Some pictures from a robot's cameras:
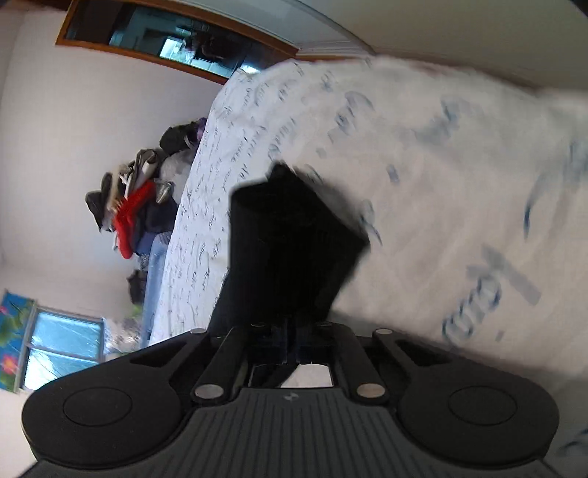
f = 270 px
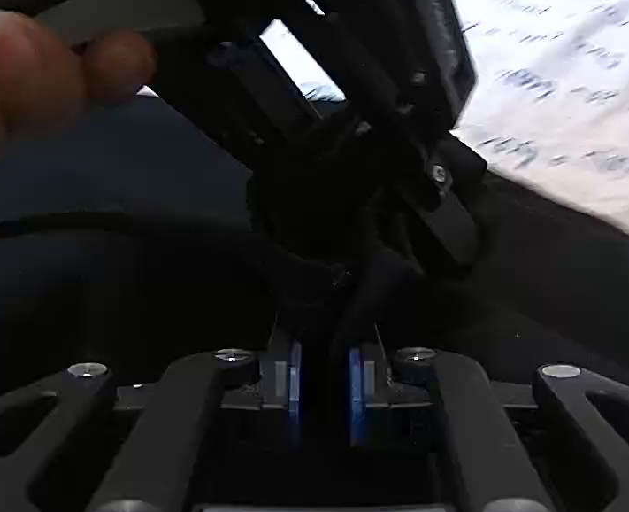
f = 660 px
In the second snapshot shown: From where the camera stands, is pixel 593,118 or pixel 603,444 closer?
pixel 603,444

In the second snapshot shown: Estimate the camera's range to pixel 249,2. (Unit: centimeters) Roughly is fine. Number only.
16

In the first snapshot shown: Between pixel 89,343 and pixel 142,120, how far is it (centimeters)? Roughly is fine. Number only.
239

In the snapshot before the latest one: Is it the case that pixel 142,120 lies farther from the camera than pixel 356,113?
yes

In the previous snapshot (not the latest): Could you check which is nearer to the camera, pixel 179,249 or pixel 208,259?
pixel 208,259

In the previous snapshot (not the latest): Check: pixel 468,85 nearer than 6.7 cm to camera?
no

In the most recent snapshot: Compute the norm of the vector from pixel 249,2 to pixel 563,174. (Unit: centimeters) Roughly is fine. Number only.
20

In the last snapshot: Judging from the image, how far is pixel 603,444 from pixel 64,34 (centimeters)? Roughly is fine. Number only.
14

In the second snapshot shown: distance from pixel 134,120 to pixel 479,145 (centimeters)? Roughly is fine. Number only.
18

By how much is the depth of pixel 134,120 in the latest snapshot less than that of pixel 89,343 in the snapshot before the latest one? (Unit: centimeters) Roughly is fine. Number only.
195

